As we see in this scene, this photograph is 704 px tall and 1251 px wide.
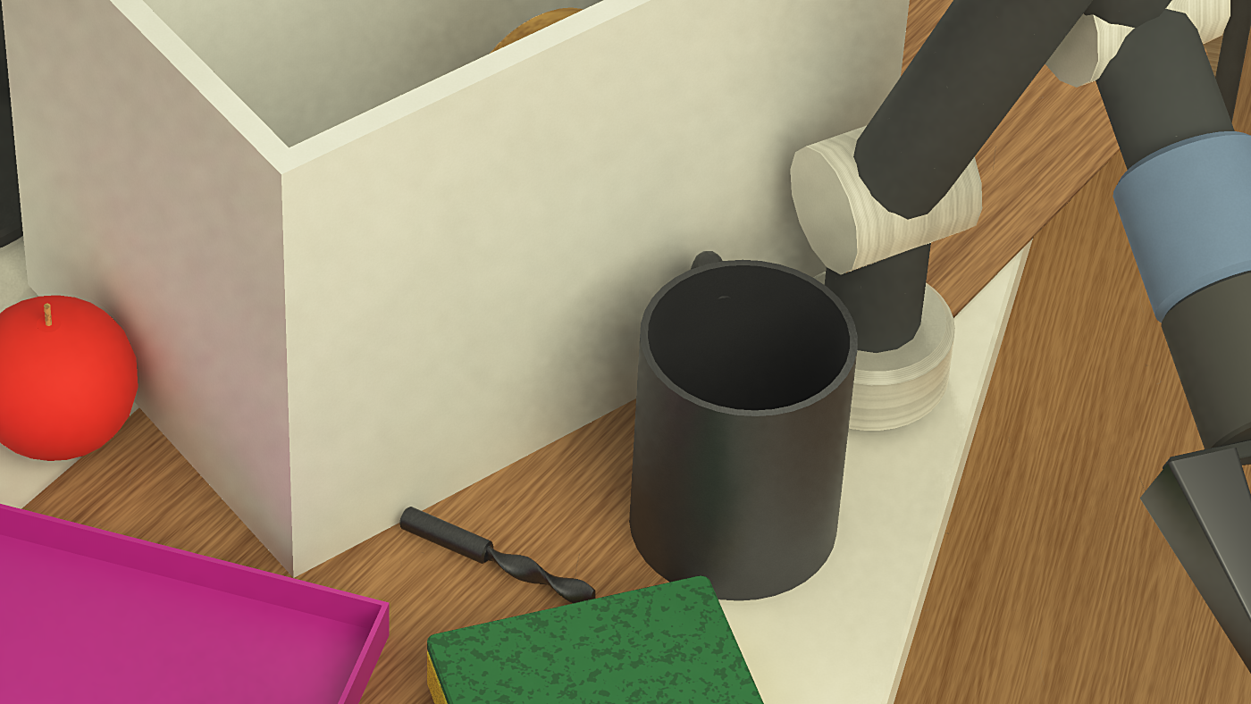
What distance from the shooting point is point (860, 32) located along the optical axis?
165.6 centimetres

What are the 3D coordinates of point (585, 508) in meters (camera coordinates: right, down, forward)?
(-0.016, 0.063, 1.673)

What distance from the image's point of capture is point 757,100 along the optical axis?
5.380ft

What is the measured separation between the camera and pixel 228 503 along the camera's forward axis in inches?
65.56

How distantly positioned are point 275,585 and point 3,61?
320 millimetres

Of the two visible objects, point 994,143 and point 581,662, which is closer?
point 581,662

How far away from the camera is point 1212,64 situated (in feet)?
9.465

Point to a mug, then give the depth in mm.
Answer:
(737, 465), 1585 mm

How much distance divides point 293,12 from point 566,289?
7.49 inches

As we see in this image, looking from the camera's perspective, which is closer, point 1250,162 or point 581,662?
point 1250,162

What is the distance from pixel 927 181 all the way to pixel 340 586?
0.281 m

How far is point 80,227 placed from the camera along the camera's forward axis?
1.669m

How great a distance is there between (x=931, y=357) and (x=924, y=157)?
13.7 centimetres

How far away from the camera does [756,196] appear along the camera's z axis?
5.513ft

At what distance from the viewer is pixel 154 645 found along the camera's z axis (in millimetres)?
1611

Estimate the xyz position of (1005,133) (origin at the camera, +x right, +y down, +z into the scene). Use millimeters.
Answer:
(168, -97, 1837)

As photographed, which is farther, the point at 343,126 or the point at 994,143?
the point at 994,143

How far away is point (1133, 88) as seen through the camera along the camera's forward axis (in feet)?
4.906
